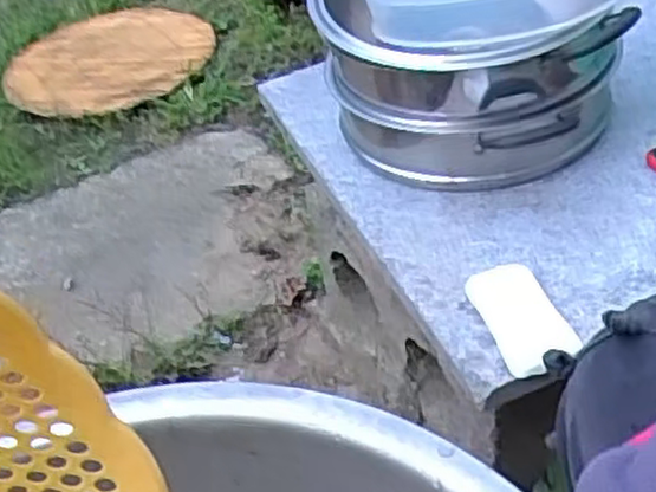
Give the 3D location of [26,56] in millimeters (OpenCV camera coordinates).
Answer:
(-662, -416, 1937)

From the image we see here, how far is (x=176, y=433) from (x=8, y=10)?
6.299 ft

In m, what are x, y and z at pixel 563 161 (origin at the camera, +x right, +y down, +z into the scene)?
(0.221, -0.079, 0.828)

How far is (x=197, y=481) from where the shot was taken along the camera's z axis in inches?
24.09

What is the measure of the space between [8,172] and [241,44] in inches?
21.94

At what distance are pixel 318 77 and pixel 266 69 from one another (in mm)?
742

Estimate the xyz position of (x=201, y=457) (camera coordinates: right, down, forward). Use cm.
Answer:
(-8.6, 14.4, 60.2)

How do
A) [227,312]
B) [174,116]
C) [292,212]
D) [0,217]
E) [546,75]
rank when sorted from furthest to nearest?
[174,116] > [0,217] > [292,212] > [227,312] > [546,75]

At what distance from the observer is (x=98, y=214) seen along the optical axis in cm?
146.1

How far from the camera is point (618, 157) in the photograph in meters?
0.846

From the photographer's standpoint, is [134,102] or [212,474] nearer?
[212,474]

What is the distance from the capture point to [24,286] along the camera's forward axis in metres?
1.313

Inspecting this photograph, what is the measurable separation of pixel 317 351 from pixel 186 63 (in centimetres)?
85.2

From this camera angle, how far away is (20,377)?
43.7 cm

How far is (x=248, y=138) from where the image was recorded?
1.561m

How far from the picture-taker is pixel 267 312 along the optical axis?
1196 mm

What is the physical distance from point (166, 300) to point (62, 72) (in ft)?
2.765

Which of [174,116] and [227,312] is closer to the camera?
[227,312]

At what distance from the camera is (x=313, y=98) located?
1.017m

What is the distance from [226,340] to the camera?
3.823 ft

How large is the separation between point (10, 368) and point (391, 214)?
1.565ft

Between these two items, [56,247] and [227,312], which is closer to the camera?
[227,312]

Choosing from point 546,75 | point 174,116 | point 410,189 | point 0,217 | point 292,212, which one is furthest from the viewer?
point 174,116
